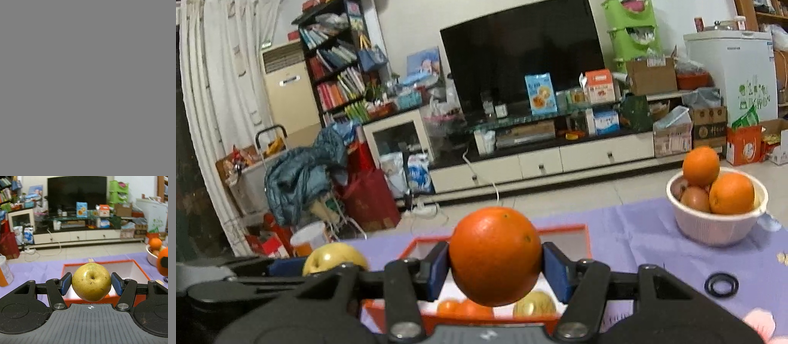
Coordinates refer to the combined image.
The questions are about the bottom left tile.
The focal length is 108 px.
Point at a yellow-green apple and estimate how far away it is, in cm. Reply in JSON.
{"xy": [91, 282], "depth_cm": 12.4}
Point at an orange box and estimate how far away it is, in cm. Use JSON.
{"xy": [140, 271], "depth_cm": 37.1}
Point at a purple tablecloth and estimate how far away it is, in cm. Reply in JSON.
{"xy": [35, 269], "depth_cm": 51.0}
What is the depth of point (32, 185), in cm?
163.4
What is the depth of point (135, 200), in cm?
210.4
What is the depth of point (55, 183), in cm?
147.7
